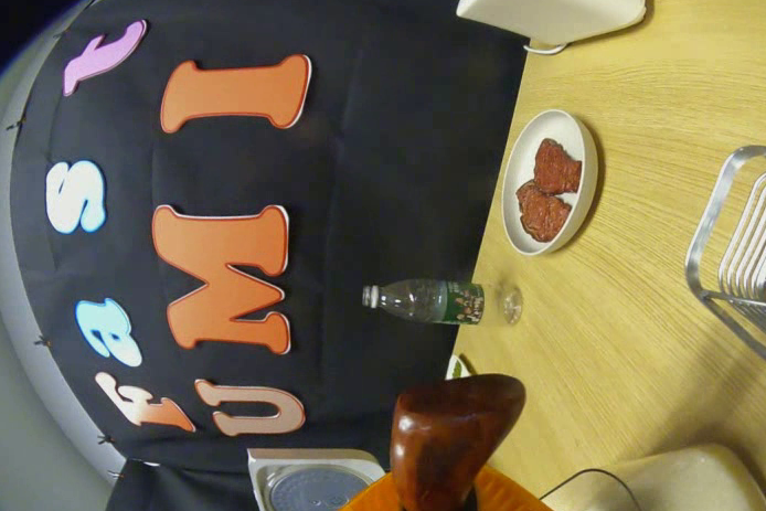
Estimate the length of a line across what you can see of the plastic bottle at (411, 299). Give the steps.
Actual size: about 15.2 cm
Edges: (363, 297), (483, 303)
Size in the image = sqrt((483 - 363)^2 + (303 - 297)^2) = 120 px
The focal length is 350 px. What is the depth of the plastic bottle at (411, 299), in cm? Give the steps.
Depth = focal length * actual size / size in the image = 350 * 15.2 / 120 = 44.3 cm
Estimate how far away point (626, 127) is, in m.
0.271
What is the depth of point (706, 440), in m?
0.185
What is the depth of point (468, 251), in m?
0.680
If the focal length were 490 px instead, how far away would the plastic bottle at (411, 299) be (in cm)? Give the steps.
Depth = focal length * actual size / size in the image = 490 * 15.2 / 120 = 62.1 cm
